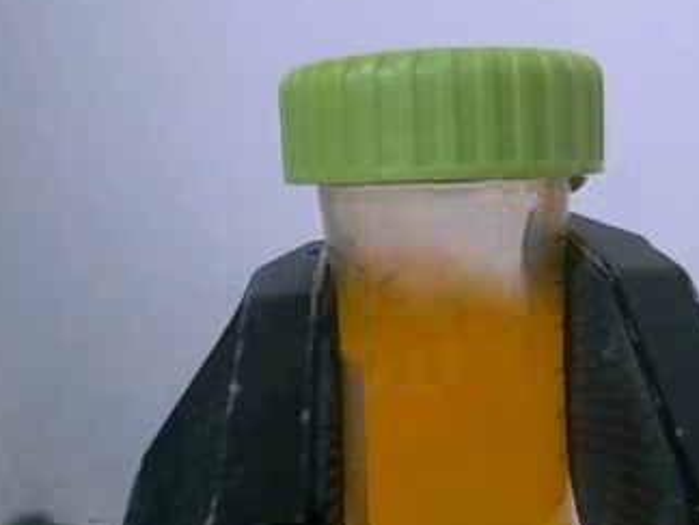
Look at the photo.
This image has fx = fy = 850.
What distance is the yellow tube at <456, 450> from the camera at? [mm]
84 mm.

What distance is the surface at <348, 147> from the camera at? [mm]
78 mm.

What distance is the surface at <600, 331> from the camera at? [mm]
78 mm.

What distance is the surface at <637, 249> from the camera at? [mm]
83 mm.

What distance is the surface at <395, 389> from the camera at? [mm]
84 mm.

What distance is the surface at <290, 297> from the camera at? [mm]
80 mm.

